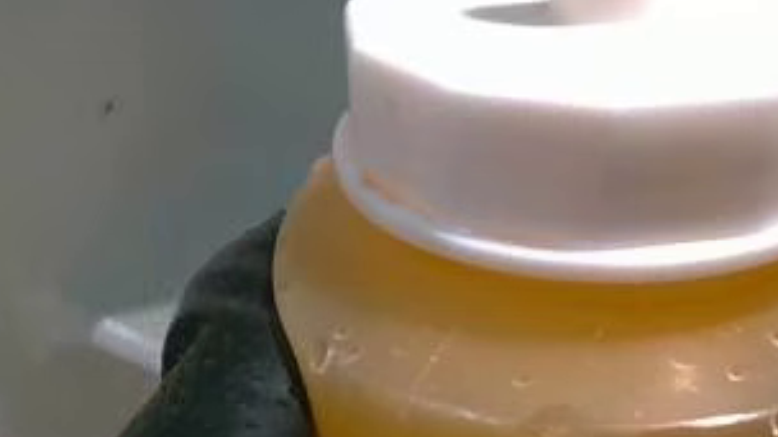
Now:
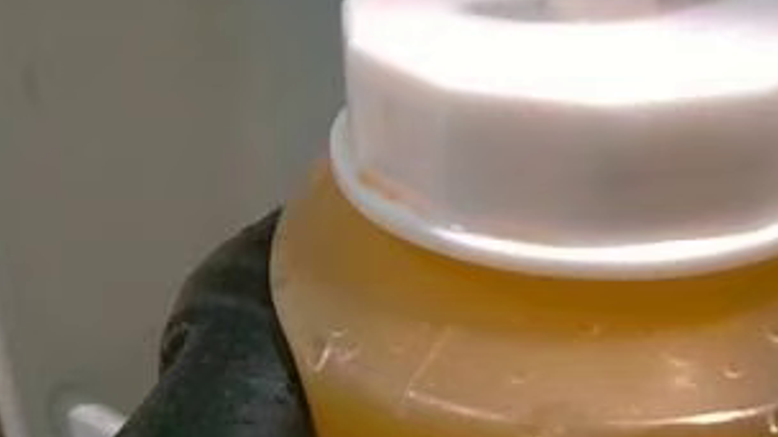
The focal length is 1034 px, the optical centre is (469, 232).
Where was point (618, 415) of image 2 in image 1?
moved
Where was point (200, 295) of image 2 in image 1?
on the gripper
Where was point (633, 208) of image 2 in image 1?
moved
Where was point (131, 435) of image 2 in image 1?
on the gripper
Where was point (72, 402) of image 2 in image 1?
out of view
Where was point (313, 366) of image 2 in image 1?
on the gripper
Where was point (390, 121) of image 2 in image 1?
on the gripper
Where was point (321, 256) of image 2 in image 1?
on the gripper
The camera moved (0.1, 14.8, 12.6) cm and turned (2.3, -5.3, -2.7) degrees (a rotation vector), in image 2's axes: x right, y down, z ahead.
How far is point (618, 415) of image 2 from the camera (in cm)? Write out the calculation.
Same point in image 1: it moved, so can't triangulate
Depth: about 5.6 cm
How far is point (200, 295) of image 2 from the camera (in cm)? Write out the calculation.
Same point in image 1: it moves with the camera, so can't triangulate
Depth: about 7.2 cm
